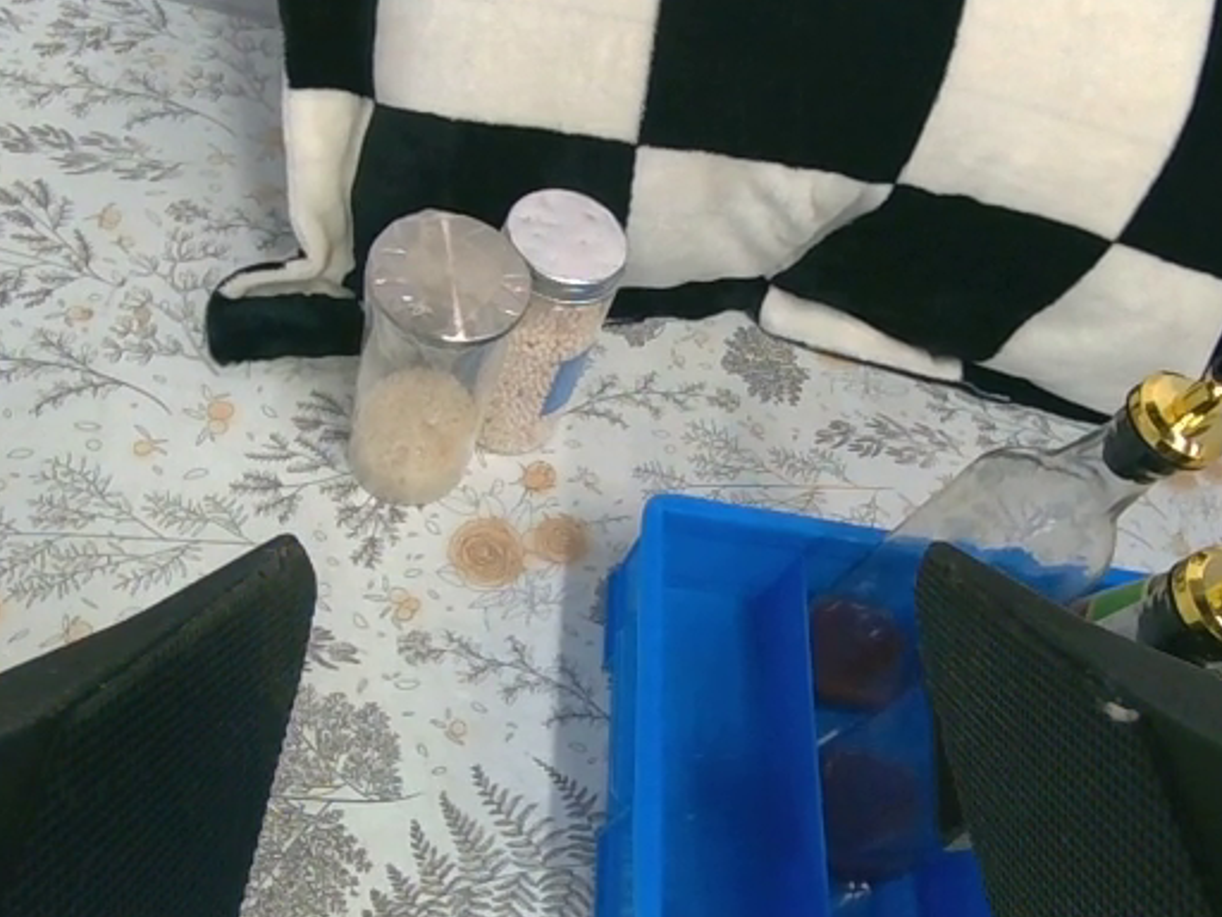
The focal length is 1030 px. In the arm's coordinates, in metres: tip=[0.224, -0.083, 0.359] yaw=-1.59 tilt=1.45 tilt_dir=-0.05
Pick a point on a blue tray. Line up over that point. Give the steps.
Blue tray: at (714, 899)
Spot straight below the gripper: (397, 910)
Gap right in the picture ~ 0.144 m
Gap up in the picture ~ 0.011 m
Picture right, in the arm's axes = (cos(yaw), sin(yaw)) = (cos(-1.59), sin(-1.59)) = (-0.019, -1.000)
Picture up, in the arm's axes = (-sin(yaw), cos(yaw)) = (1.000, -0.019)
Move = gap right * picture right + gap up * picture up = 0.144 * (-0.019, -1.000) + 0.011 * (1.000, -0.019) = (0.008, -0.144) m
Target = tip + move = (0.224, -0.083) + (0.008, -0.144) = (0.232, -0.227) m
Length of the move = sqrt(0.008**2 + (-0.144)**2) = 0.144 m
Lined up to begin with (within 0.02 m)? 0.144 >= 0.02, so no
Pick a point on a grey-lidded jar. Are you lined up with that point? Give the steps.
Grey-lidded jar: at (566, 237)
Spot straight below the gripper: (397, 910)
Gap right in the picture ~ 0.029 m
Gap up in the picture ~ 0.260 m
Picture right, in the arm's axes = (cos(yaw), sin(yaw)) = (cos(-1.59), sin(-1.59)) = (-0.019, -1.000)
Picture up, in the arm's axes = (-sin(yaw), cos(yaw)) = (1.000, -0.019)
Move = gap right * picture right + gap up * picture up = 0.029 * (-0.019, -1.000) + 0.260 * (1.000, -0.019) = (0.259, -0.034) m
Target = tip + move = (0.224, -0.083) + (0.259, -0.034) = (0.483, -0.117) m
Length of the move = sqrt(0.259**2 + (-0.034)**2) = 0.261 m
Lined up (within 0.02 m)? 0.261 >= 0.02, so no
